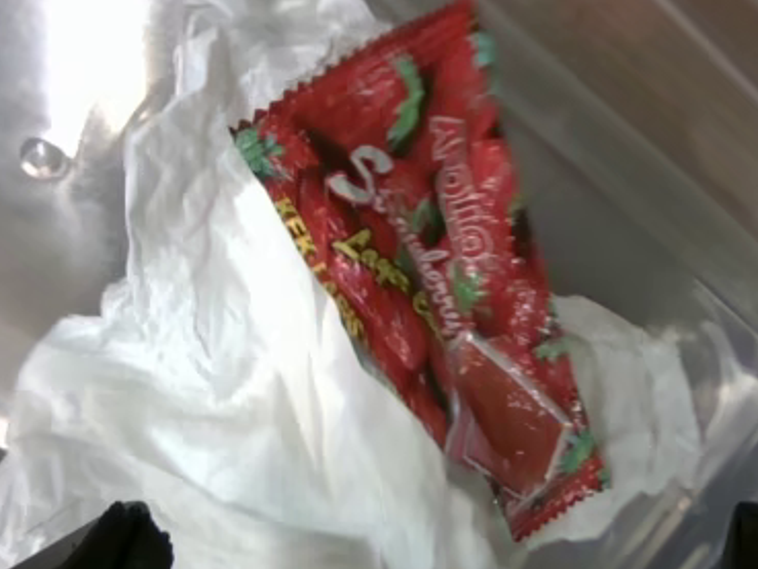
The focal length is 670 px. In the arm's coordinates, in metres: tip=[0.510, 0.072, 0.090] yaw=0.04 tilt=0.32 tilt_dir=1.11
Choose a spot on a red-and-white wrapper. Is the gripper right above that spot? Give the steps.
Red-and-white wrapper: pixel (446, 300)
Spot straight below the gripper: (407, 420)
Error right in the picture ≈ 0.008 m
Error up in the picture ≈ 0.025 m
Picture right, in the arm's axes = (cos(yaw), sin(yaw)) = (cos(0.04), sin(0.04)) = (0.999, 0.040)
Picture up, in the arm's axes = (-sin(yaw), cos(yaw)) = (-0.040, 0.999)
Move = error right × picture right + error up × picture up = 0.008 × (0.999, 0.040) + 0.025 × (-0.040, 0.999) = (0.007, 0.025) m
New position = tip + move = (0.510, 0.072) + (0.007, 0.025) = (0.517, 0.097) m
Distance to move = √(0.007² + 0.025²) = 0.026 m
Lined up (within 0.02 m)? 0.026 ≥ 0.02, so no
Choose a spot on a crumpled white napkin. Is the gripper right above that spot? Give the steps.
Crumpled white napkin: pixel (243, 467)
Spot straight below the gripper: (407, 420)
Error right in the picture ≈ -0.037 m
Error up in the picture ≈ -0.014 m
Picture right, in the arm's axes = (cos(yaw), sin(yaw)) = (cos(0.04), sin(0.04)) = (0.999, 0.040)
Picture up, in the arm's axes = (-sin(yaw), cos(yaw)) = (-0.040, 0.999)
Move = error right × picture right + error up × picture up = -0.037 × (0.999, 0.040) + (-0.014) × (-0.040, 0.999) = (-0.036, -0.015) m
New position = tip + move = (0.510, 0.072) + (-0.036, -0.015) = (0.474, 0.057) m
Distance to move = √((-0.036)² + (-0.015)²) = 0.039 m
Lined up (within 0.02 m)? 0.039 ≥ 0.02, so no
